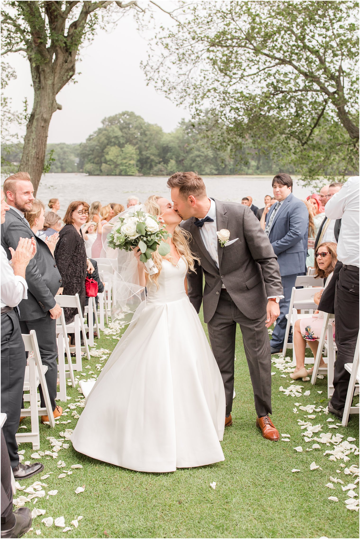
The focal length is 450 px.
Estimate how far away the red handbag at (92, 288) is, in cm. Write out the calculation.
Opposite edges: (88, 276), (89, 297)
Physical size ≈ 29.8 cm
Size in the image = √((89 - 88)² + (297 - 276)²) = 21 px
Depth = focal length × physical size / size in the image = 450 × 29.8 / 21 = 638.6 cm
